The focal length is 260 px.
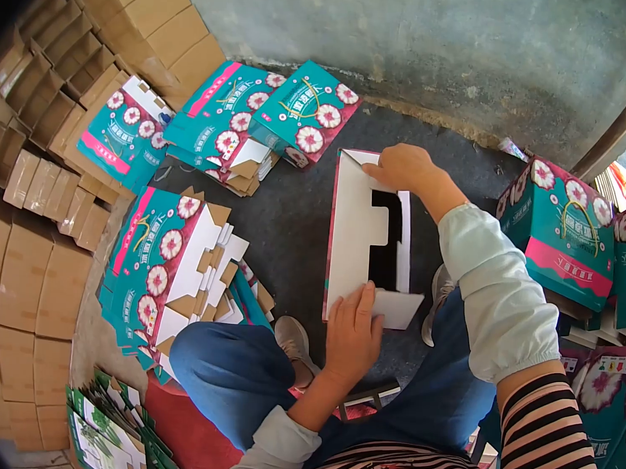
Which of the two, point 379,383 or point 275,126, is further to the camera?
point 275,126

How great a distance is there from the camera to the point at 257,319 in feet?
2.42

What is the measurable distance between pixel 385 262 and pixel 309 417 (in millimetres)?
268

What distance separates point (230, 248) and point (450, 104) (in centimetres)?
90.0

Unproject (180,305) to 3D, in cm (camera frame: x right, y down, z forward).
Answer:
(-36.5, 18.5, 61.9)

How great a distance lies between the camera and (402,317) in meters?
0.36

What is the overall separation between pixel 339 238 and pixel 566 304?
63.0cm

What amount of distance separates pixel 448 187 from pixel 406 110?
795mm

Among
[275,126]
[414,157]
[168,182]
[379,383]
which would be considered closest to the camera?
[414,157]

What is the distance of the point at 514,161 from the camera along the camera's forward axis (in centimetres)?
71.0

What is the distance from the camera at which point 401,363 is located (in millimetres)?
634

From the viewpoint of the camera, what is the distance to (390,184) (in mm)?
348

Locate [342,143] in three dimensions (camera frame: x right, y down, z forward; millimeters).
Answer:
(109, -353, 956)

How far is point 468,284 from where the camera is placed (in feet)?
0.79

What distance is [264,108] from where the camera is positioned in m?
0.74

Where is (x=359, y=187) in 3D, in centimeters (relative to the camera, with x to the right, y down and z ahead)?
(8.1, -8.5, 45.2)

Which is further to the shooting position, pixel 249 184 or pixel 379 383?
pixel 249 184

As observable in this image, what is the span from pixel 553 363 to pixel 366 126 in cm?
98.1

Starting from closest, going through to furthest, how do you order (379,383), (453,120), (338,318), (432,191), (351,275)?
(432,191)
(338,318)
(351,275)
(379,383)
(453,120)

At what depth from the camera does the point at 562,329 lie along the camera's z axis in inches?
19.32

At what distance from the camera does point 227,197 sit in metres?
0.96

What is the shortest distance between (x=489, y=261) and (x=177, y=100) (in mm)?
1337

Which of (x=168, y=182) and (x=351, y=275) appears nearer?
(x=351, y=275)
